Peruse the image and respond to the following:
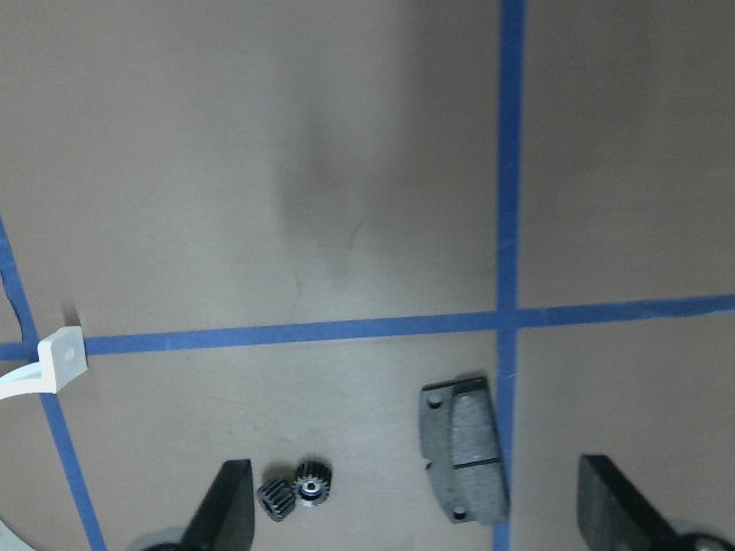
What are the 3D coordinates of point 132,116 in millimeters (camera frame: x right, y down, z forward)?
(-105, -71, 235)

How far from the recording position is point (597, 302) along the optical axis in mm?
259

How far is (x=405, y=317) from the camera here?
265 millimetres

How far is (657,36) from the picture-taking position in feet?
0.712

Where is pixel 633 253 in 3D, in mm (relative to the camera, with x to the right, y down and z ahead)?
(123, -12, 250)

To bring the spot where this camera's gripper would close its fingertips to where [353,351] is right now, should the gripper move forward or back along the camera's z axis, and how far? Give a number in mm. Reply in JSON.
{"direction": "forward", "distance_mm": 112}

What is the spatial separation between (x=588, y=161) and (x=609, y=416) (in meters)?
0.136

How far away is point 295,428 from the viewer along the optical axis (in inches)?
11.40

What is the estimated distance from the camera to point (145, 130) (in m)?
0.237

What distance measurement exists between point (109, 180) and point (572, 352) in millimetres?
238

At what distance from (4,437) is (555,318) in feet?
1.004

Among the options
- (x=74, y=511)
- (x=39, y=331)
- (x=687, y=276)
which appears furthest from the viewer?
(x=74, y=511)

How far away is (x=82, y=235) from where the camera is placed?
0.255 meters

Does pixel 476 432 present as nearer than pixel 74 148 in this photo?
No

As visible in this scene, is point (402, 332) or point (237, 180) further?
point (402, 332)

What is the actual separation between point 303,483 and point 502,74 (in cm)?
22.9

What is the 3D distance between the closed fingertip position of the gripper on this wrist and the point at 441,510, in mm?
166

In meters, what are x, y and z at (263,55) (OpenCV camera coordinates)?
(-0.045, -0.094, 0.225)

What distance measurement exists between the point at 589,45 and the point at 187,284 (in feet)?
0.689

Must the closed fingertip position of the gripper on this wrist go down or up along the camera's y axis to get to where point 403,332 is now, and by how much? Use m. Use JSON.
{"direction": "up", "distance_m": 0.030}

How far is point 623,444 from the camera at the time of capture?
287 mm

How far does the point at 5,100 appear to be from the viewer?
0.768 feet

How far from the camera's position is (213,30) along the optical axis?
8.74 inches

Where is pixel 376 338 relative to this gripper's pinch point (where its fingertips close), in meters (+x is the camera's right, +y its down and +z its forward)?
(-0.010, -0.027, 0.109)

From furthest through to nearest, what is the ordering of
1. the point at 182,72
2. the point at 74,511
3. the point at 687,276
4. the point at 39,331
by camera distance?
the point at 74,511 > the point at 39,331 > the point at 687,276 > the point at 182,72

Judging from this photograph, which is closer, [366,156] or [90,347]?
[366,156]

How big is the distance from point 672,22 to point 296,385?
0.237 metres
